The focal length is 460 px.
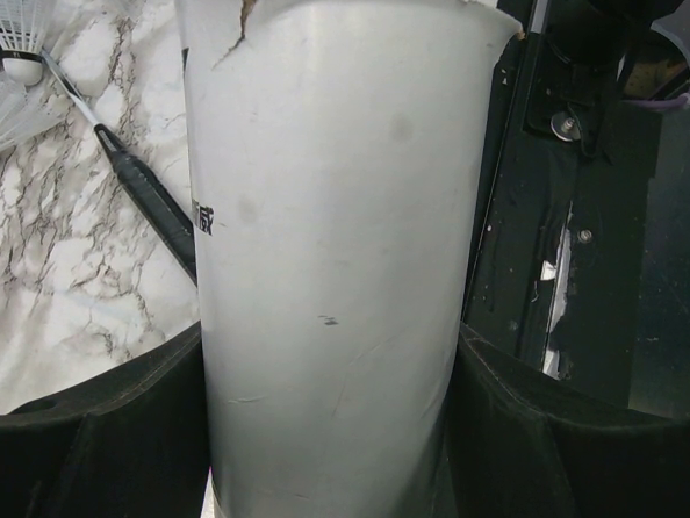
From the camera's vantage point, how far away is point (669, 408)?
31.3cm

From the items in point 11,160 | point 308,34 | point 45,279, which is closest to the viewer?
point 308,34

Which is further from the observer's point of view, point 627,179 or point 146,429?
point 627,179

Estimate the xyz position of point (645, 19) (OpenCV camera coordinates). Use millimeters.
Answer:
(216, -173, 323)

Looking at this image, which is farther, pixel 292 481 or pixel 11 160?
pixel 11 160

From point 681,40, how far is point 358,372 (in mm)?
514

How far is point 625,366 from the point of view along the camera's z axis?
0.321 meters

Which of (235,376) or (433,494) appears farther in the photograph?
(433,494)

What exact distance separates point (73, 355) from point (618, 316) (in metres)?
0.395

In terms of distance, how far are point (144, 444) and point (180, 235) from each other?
0.841 feet

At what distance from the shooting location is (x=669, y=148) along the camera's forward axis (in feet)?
1.246

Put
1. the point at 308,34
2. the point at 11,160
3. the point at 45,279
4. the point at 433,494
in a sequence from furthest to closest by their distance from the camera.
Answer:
the point at 11,160, the point at 45,279, the point at 433,494, the point at 308,34

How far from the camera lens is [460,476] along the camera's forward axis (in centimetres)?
10.9

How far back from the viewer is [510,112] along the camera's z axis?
0.396 m

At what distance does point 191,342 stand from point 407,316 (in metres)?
0.060

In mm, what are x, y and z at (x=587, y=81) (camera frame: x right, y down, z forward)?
(209, -153, 388)

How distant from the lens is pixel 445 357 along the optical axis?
0.099m

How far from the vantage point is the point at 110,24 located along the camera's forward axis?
41.1cm

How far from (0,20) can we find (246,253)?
1.362ft

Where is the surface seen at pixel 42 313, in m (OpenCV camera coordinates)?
(-0.217, 0.039, 0.326)

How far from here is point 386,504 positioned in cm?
9.7

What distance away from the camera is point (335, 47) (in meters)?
0.068

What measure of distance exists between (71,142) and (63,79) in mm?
59
